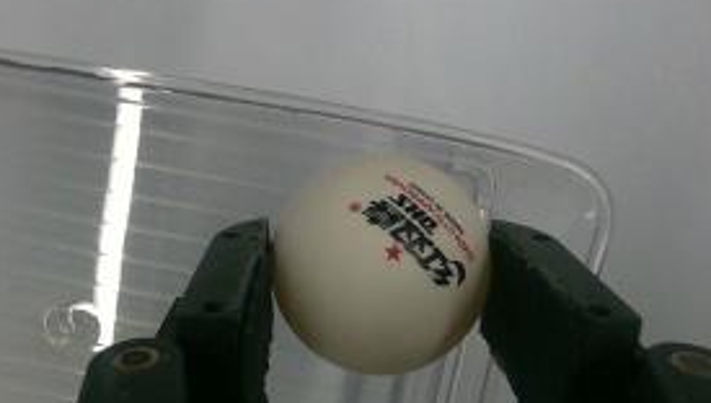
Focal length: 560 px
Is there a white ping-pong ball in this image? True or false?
True.
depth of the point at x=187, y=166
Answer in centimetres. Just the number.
18.3
